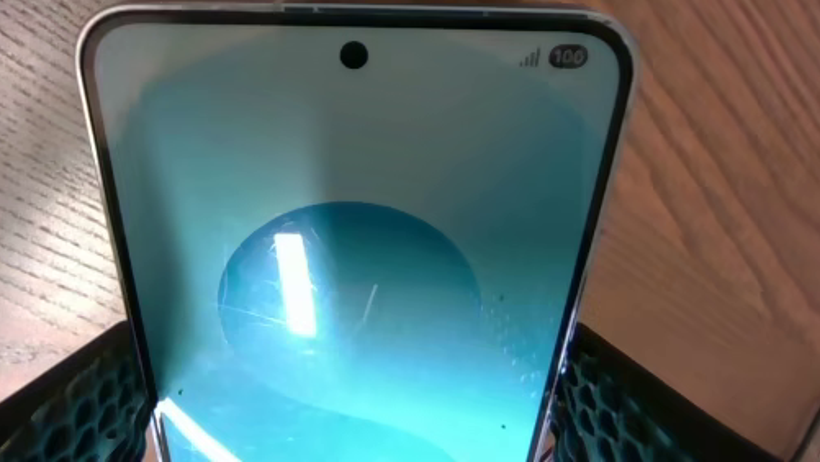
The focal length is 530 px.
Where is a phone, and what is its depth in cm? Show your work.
Position in the image: (355, 151)
Opposite edges: (112, 231), (594, 231)
Apparent size = 594 - 112 = 482 px
Actual size ~ 7.0 cm
Depth = focal length * actual size / apparent size = 530 * 7.0 / 482 = 7.7 cm
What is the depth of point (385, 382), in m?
0.088
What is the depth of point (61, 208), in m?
0.195
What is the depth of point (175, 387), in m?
0.091
